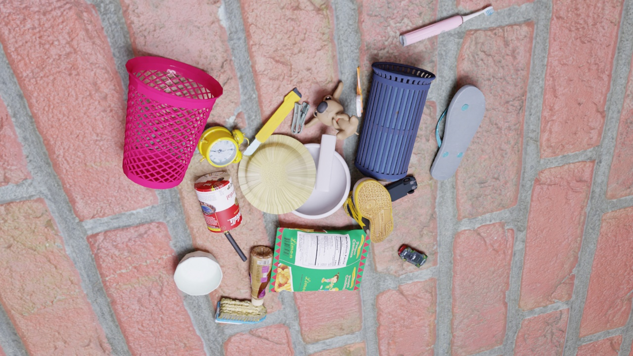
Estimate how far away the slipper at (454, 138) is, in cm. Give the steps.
Edge pixels: (477, 88), (432, 176)
Physical size across the line of sight ~ 24.9 cm
Size in the image = sqrt((477 - 432)**2 + (176 - 88)**2) = 99 px
Focal length ~ 450 px
Distance = focal length * physical size / size in the image = 450 * 24.9 / 99 = 113.2 cm
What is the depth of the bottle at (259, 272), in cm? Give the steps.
Edge pixels: (262, 245), (255, 305)
Physical size across the line of sight ~ 16.0 cm
Size in the image = sqrt((262 - 255)**2 + (305 - 245)**2) = 60 px
Distance = focal length * physical size / size in the image = 450 * 16.0 / 60 = 120.0 cm
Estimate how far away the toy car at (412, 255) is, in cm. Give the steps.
Edge pixels: (398, 249), (425, 262)
Physical size across the line of sight ~ 8.4 cm
Size in the image = sqrt((425 - 398)**2 + (262 - 249)**2) = 30 px
Distance = focal length * physical size / size in the image = 450 * 8.4 / 30 = 126.0 cm
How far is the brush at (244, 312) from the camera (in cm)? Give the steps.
Edge pixels: (216, 309), (266, 314)
Physical size across the line of sight ~ 13.7 cm
Size in the image = sqrt((266 - 216)**2 + (314 - 309)**2) = 50 px
Distance = focal length * physical size / size in the image = 450 * 13.7 / 50 = 123.3 cm
